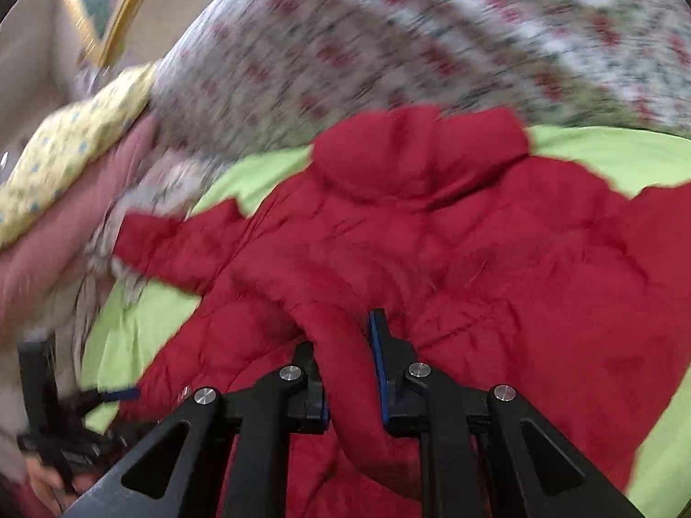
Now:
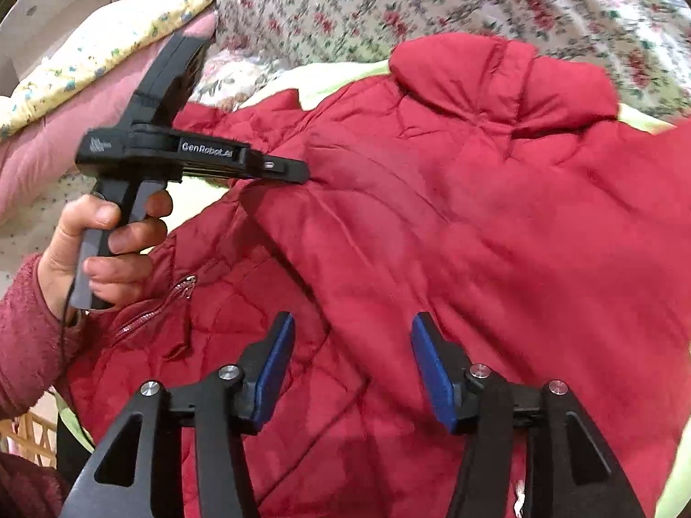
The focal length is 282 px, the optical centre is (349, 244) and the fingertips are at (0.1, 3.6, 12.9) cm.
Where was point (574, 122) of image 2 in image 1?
[485, 177]
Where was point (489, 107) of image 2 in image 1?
[402, 187]
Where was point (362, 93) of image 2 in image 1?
[291, 196]
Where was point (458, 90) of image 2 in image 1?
[372, 176]
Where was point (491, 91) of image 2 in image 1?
[401, 170]
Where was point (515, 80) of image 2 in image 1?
[421, 152]
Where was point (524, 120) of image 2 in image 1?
[436, 191]
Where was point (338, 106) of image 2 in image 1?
[273, 213]
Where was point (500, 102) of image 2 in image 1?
[411, 179]
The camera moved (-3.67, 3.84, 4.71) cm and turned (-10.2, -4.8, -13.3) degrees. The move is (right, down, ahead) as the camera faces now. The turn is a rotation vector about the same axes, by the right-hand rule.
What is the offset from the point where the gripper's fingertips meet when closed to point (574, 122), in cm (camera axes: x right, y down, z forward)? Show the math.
In image 1: (485, 177)
Lens distortion: too large to triangulate
Depth ≈ 17.2 cm
Right of the camera ≈ 20.0 cm
Down from the camera ≈ -10.9 cm
From the fingertips = (right, down, depth) - fingertips = (20.0, -10.9, 17.2) - (0.1, 3.6, 12.9) = (19.9, -14.5, 4.3) cm
Between the fingers? no
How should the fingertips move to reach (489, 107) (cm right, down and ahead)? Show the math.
In image 1: (402, 187)
Lens distortion: too large to triangulate
Depth ≈ 22.4 cm
Right of the camera ≈ 13.5 cm
Down from the camera ≈ -13.2 cm
From the fingertips = (right, down, depth) - fingertips = (13.5, -13.2, 22.4) - (0.1, 3.6, 12.9) = (13.4, -16.8, 9.5) cm
Between the fingers? no
